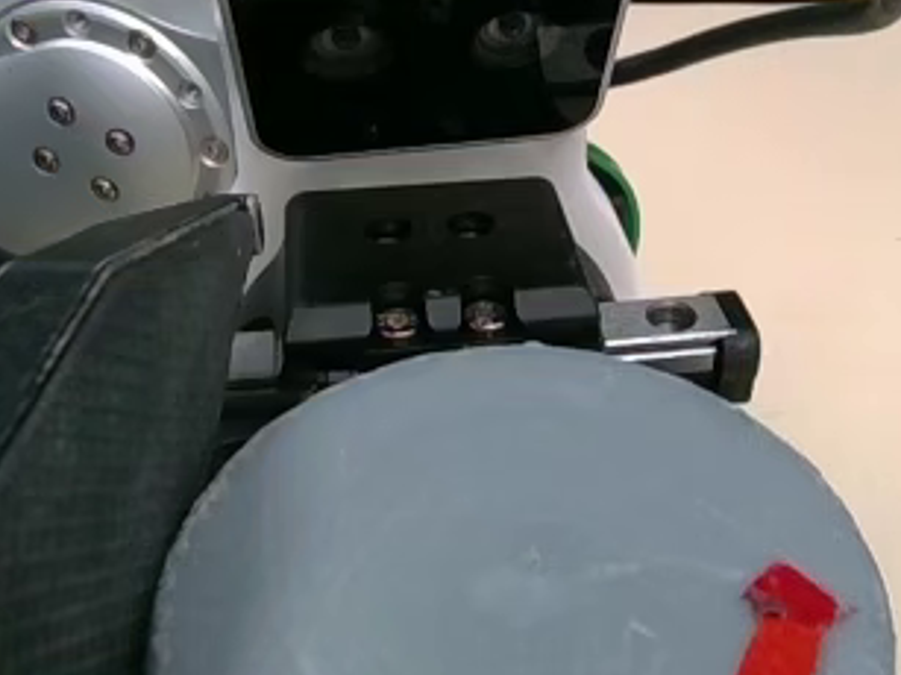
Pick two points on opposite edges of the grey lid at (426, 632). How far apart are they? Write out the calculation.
Physical size ~ 4.6 cm
Edges: (154, 632), (893, 632)
Size in pixels = 893 - 154 = 739 px
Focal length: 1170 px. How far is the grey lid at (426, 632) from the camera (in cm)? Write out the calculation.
Distance from the camera = focal length * physical size / size in pixels = 1170 * 4.6 / 739 = 7.3 cm
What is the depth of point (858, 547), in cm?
8.0
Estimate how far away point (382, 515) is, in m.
0.078
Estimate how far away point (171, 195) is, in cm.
23.2
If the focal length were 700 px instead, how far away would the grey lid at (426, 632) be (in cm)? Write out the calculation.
Distance from the camera = focal length * physical size / size in pixels = 700 * 4.6 / 739 = 4.4 cm
